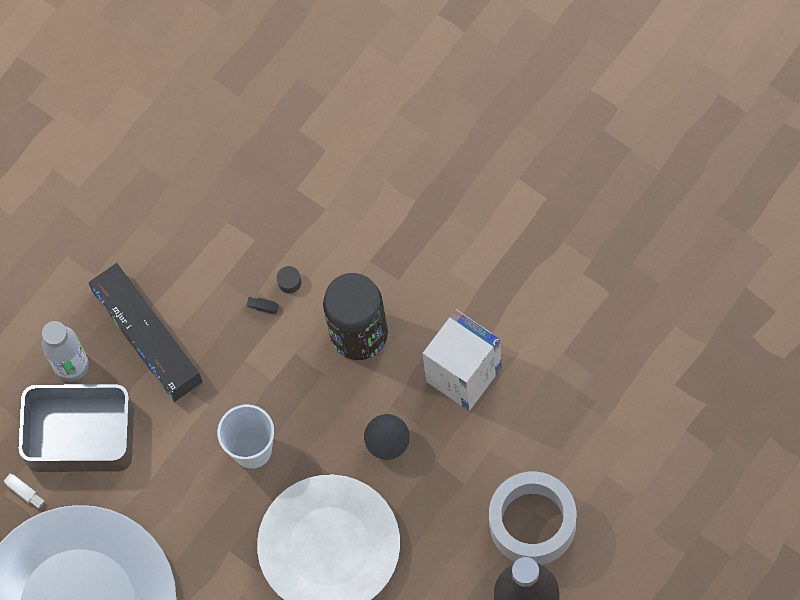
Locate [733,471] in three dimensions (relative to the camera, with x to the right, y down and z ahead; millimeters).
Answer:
(411, 212, 3605)

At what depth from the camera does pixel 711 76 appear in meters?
3.775

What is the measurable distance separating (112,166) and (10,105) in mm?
163

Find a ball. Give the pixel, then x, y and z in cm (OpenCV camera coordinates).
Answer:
[386,436], at (-1.7, 16.7, 358.4)

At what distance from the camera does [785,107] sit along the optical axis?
375.6 cm

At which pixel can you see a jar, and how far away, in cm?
[355, 316], 354.7 cm

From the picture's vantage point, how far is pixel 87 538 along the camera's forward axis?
142.17 inches

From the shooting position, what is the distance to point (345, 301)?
355.4 cm

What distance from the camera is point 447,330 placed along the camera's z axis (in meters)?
3.557

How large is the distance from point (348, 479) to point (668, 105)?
645 millimetres

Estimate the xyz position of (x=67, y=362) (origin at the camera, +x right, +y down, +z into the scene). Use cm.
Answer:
(-41.1, 7.7, 361.6)

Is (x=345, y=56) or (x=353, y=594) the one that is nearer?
(x=353, y=594)

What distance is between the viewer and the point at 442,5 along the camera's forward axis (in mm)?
3827

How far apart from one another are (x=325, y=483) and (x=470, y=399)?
20.7cm

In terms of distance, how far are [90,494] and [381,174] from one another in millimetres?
554

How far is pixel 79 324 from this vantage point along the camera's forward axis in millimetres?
3711

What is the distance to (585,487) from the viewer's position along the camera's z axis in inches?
142.04

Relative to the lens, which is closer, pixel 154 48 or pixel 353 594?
pixel 353 594
